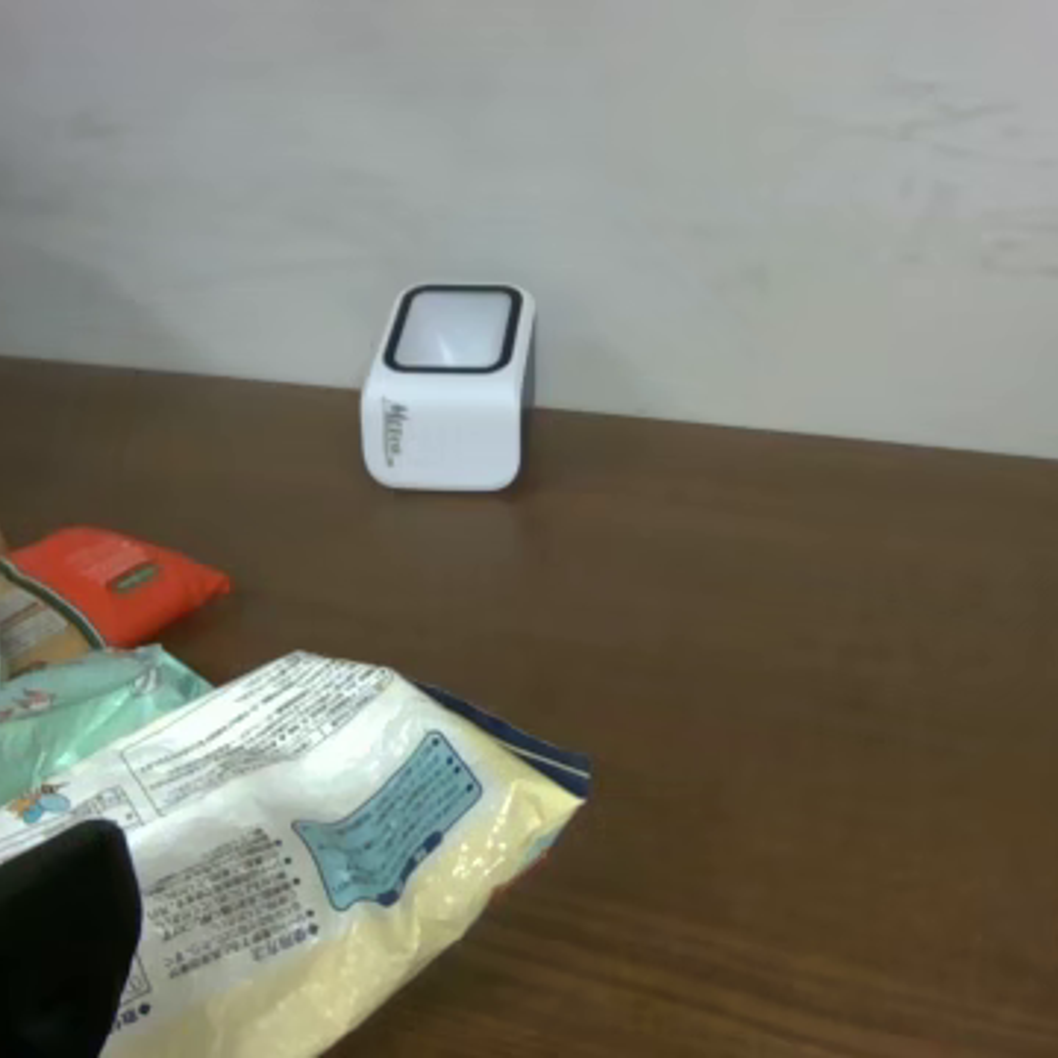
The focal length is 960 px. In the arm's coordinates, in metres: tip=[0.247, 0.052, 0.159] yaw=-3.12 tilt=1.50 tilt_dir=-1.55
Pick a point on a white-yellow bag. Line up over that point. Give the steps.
White-yellow bag: at (333, 806)
Where the gripper would land: below the picture
Gap right in the picture ≈ -0.084 m
Gap up in the picture ≈ 0.150 m
Picture right, in the arm's axes = (cos(yaw), sin(yaw)) = (cos(-3.12), sin(-3.12)) = (-1.000, -0.022)
Picture up, in the arm's axes = (-sin(yaw), cos(yaw)) = (0.022, -1.000)
Move = gap right × picture right + gap up × picture up = -0.084 × (-1.000, -0.022) + 0.150 × (0.022, -1.000) = (0.087, -0.148) m
New position = tip + move = (0.247, 0.052) + (0.087, -0.148) = (0.334, -0.096) m
Distance to move = √(0.087² + (-0.148)²) = 0.172 m
Lined up before the move (within 0.02 m)? 0.172 ≥ 0.02, so no
